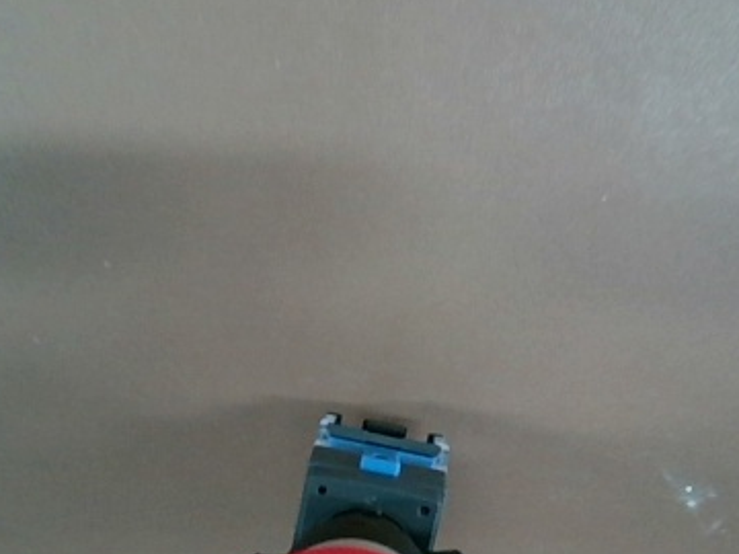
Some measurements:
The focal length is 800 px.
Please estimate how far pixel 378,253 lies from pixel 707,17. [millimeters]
Measured point to point, pixel 378,253 and pixel 707,17 are 99 millimeters apart.

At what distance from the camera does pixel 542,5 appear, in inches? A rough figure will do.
Measured from the camera, pixel 542,5 is 7 inches away.

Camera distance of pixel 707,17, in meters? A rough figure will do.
The camera is separated from pixel 707,17 by 0.19 meters.

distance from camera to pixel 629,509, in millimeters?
The depth of pixel 629,509 is 215 millimeters.

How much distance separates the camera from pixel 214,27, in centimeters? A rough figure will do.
From where the picture was taken, pixel 214,27 is about 19 centimeters away.

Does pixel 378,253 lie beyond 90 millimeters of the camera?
Yes

